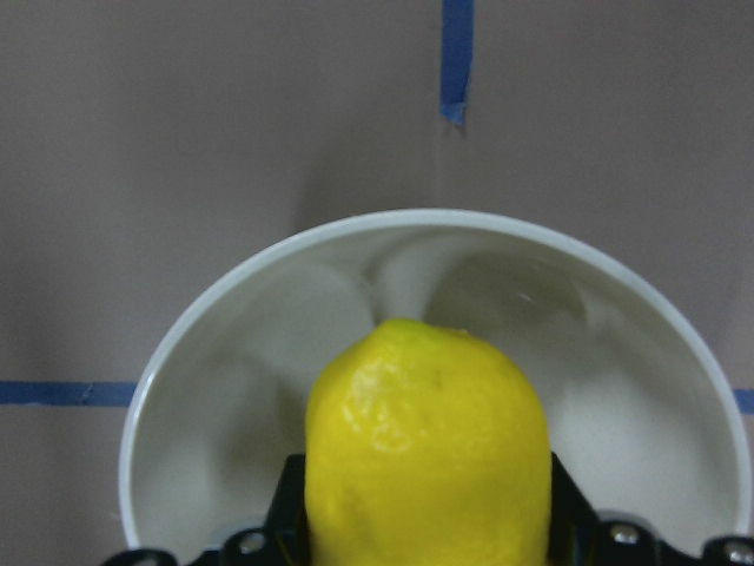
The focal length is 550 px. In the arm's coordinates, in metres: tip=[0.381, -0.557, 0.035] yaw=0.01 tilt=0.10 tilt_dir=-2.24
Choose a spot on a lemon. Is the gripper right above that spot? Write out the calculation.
Lemon: at (428, 447)
Where the gripper would land: (419, 480)
Gap right in the image ≈ 0.002 m
Gap up in the image ≈ 0.024 m
Image right, in the arm's axes = (cos(yaw), sin(yaw)) = (cos(0.01), sin(0.01)) = (1.000, 0.010)
Image up, in the arm's axes = (-sin(yaw), cos(yaw)) = (-0.010, 1.000)
Move = gap right × image right + gap up × image up = 0.002 × (1.000, 0.010) + 0.024 × (-0.010, 1.000) = (0.002, 0.024) m
Goal = tip + move = (0.381, -0.557) + (0.002, 0.024) = (0.383, -0.533) m
Length of the move = √(0.002² + 0.024²) = 0.024 m
Lined up (within 0.02 m)? 0.024 ≥ 0.02, so no
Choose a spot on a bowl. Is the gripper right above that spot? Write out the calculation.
Bowl: at (645, 419)
Where the gripper would land: (419, 480)
Gap right in the image ≈ 0.073 m
Gap up in the image ≈ 0.008 m
Image right, in the arm's axes = (cos(yaw), sin(yaw)) = (cos(0.01), sin(0.01)) = (1.000, 0.010)
Image up, in the arm's axes = (-sin(yaw), cos(yaw)) = (-0.010, 1.000)
Move = gap right × image right + gap up × image up = 0.073 × (1.000, 0.010) + 0.008 × (-0.010, 1.000) = (0.073, 0.009) m
Goal = tip + move = (0.381, -0.557) + (0.073, 0.009) = (0.454, -0.548) m
Length of the move = √(0.073² + 0.009²) = 0.074 m
Lined up (within 0.02 m)? 0.074 ≥ 0.02, so no
